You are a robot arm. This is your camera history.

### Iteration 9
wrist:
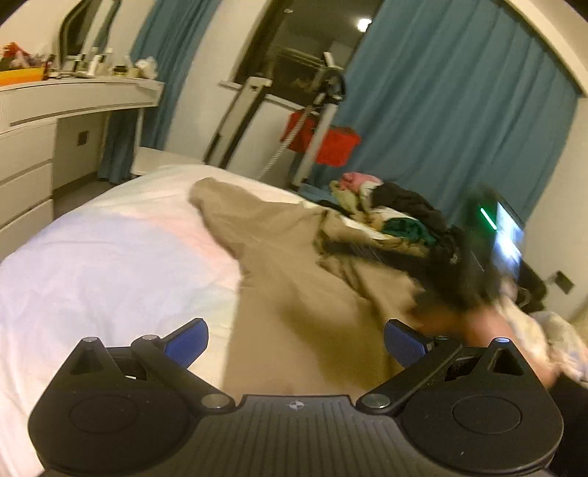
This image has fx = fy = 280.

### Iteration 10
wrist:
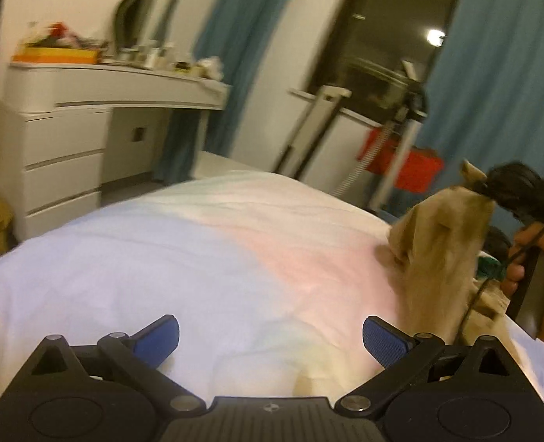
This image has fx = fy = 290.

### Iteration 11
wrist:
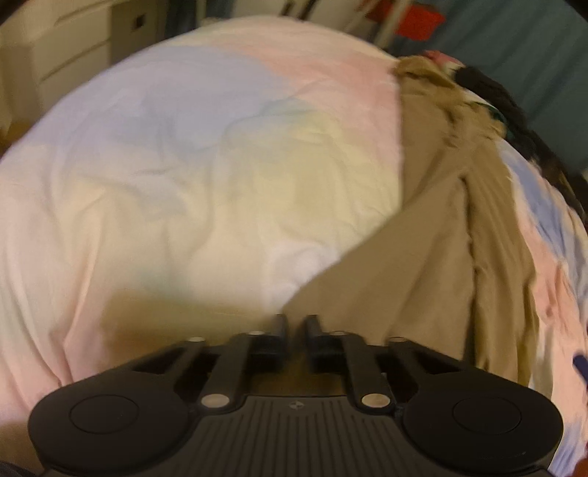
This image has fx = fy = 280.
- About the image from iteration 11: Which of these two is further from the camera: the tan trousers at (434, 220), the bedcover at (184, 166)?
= tan trousers
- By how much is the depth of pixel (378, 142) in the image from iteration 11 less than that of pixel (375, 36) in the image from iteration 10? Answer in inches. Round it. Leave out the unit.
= 47
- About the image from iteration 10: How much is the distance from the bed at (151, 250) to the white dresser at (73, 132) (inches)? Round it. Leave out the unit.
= 32
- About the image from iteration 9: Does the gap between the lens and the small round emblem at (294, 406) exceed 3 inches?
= No.
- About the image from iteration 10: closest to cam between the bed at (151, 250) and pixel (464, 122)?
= bed at (151, 250)
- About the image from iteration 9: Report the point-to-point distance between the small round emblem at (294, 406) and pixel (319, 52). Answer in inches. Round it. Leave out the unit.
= 76
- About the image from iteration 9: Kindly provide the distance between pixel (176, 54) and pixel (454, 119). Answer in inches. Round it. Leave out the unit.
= 71
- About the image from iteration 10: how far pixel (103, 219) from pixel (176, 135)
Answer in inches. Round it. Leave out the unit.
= 64
